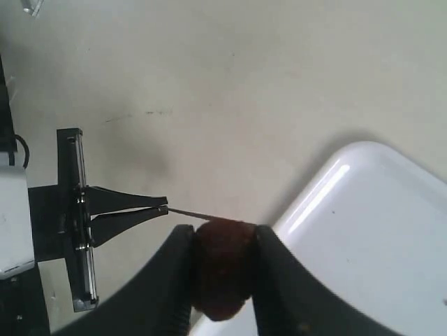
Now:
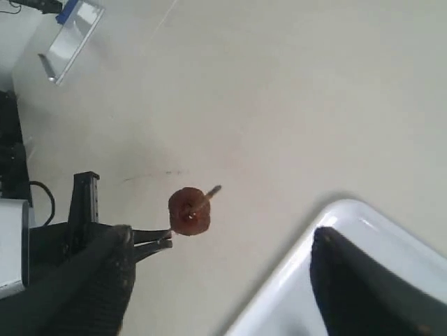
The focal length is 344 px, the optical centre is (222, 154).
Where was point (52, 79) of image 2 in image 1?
[27, 10]
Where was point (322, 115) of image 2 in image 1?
[335, 30]
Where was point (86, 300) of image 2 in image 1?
on the gripper
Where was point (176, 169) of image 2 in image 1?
[158, 108]
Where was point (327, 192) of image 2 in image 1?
[338, 133]
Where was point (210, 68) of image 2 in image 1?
out of view
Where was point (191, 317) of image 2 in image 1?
hidden
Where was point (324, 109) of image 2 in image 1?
[338, 21]
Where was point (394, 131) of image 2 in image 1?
[436, 45]
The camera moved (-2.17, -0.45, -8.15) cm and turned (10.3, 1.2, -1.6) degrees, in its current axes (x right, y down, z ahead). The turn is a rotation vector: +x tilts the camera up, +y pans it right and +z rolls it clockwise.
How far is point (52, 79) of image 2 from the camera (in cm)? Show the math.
In image 1: (27, 10)
Lens distortion: small
Corrected for the turn = (27, 10) rotated by (-10.3, -1.2, 1.6) degrees = (32, 72)
Shift in x = 32 − 52 = -20 px
Pixels from centre = 32 − 222 = -190 px
Depth = (focal length × move right − pixels from centre × move ahead) / shift = (344 × (-2.17) − (-190) × (-8.15)) / (-20) = (-746.48 − 1548.5) / (-20) = -2294.98 / (-20) = 114.7 cm
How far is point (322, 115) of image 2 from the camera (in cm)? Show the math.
In image 1: (335, 30)
Lens distortion: small
Corrected for the turn = (335, 30) rotated by (-10.3, -1.2, 1.6) degrees = (325, 100)
Shift in y = 100 − 115 = -15 px
Pixels from centre = 100 − 154 = -54 px
Depth = (focal length × move down − pixels from centre × move ahead) / shift = (344 × (-0.45) − (-54) × (-8.15)) / (-15) = (-154.8 − 440.1) / (-15) = -594.9 / (-15) = 39.7 cm
